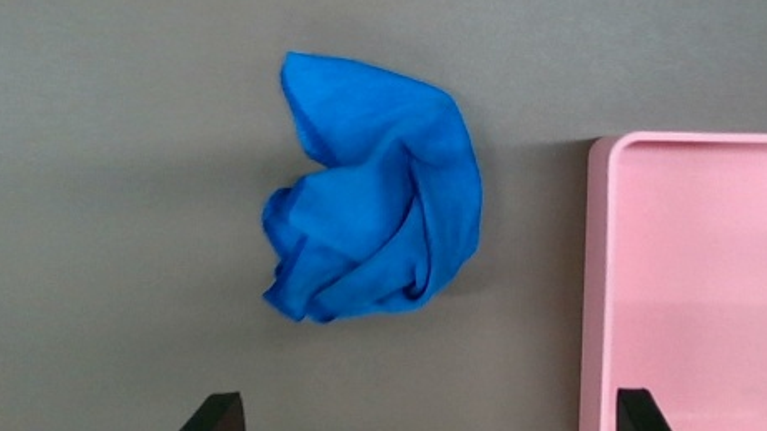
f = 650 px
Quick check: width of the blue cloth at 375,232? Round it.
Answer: approximately 11 centimetres
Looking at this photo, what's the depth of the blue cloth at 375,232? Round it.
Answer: approximately 36 centimetres
